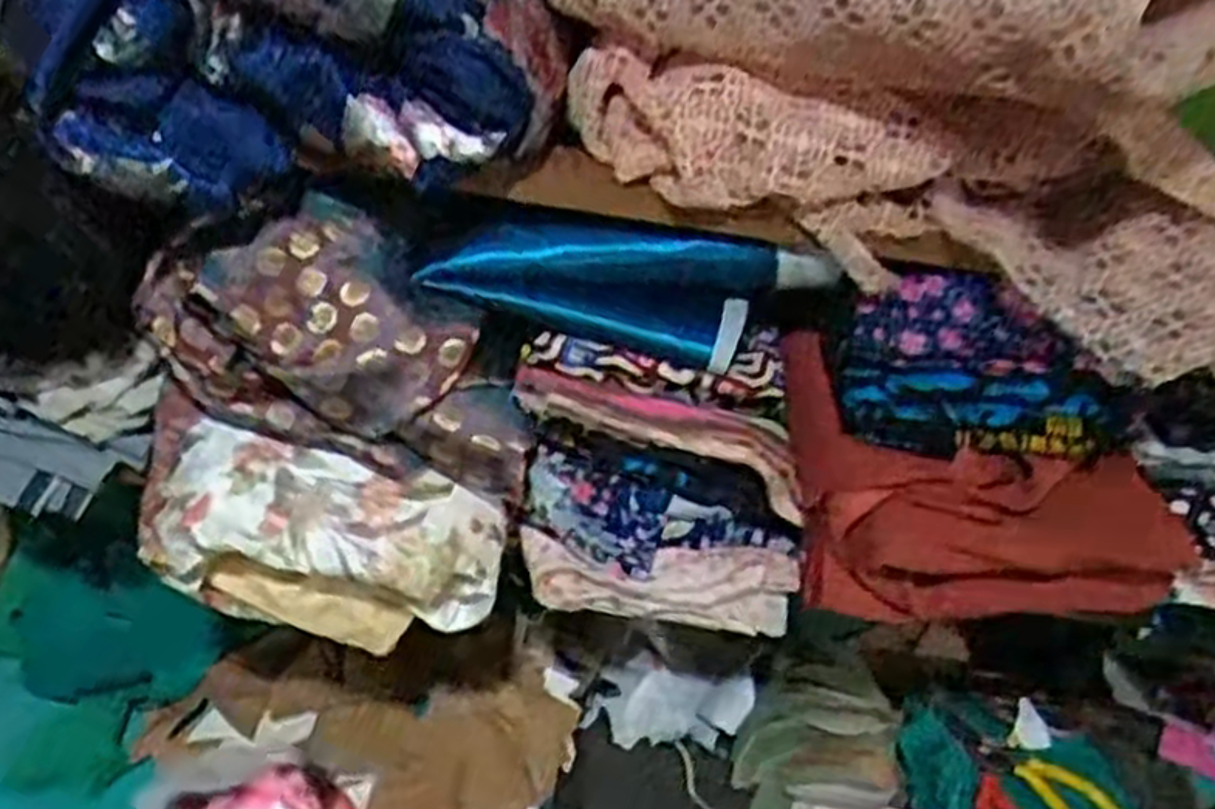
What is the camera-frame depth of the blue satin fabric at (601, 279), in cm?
62.7
